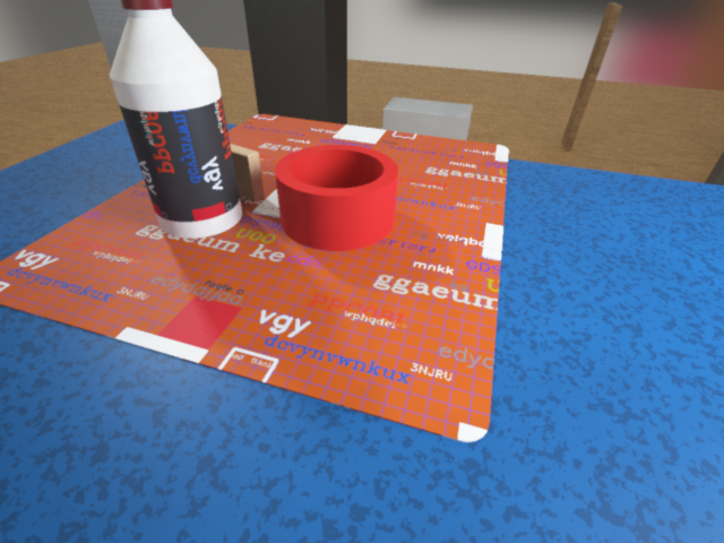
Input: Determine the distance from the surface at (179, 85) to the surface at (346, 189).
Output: 127 mm
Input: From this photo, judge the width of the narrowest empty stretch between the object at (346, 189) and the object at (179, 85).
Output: 35 mm
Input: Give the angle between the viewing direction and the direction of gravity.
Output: 52 degrees
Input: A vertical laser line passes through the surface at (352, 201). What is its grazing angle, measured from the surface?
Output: 1 degree
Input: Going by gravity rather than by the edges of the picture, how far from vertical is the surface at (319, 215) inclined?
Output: 0 degrees
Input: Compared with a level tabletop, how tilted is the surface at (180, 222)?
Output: 89 degrees
